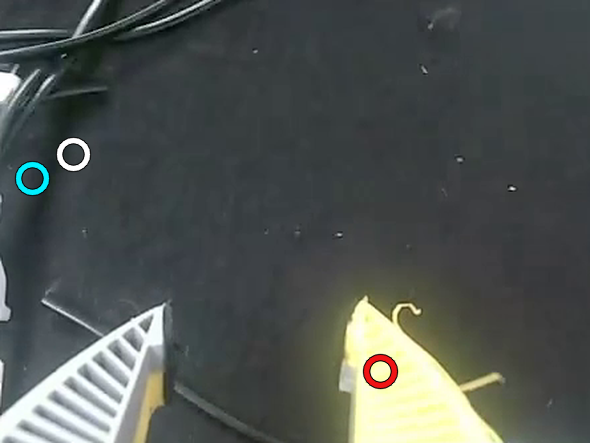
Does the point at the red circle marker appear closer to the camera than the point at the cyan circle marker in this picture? Yes
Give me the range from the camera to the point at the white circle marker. 21.8 centimetres
